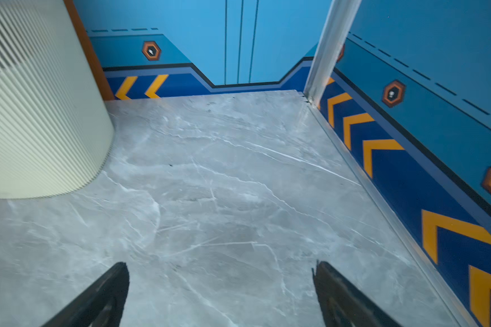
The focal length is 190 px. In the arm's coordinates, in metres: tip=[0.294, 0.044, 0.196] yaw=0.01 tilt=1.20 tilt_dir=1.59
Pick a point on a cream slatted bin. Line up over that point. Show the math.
Cream slatted bin: pixel (35, 127)
Where the gripper would land: (222, 315)
Offset right in the picture: about -0.244 m
Offset up in the picture: about 0.176 m
Picture right, in the arm's axes = (cos(yaw), sin(yaw)) = (cos(0.01), sin(0.01)) = (1.000, 0.010)
Picture up, in the arm's axes = (-sin(yaw), cos(yaw)) = (-0.010, 1.000)
Move = offset right * picture right + offset up * picture up = -0.244 * (1.000, 0.010) + 0.176 * (-0.010, 1.000) = (-0.246, 0.174) m
Goal = tip + move = (0.294, 0.044) + (-0.246, 0.174) = (0.048, 0.218) m
Length of the move = sqrt((-0.246)^2 + 0.174^2) = 0.301 m
Lined up already (within 0.02 m)? 0.301 >= 0.02, so no
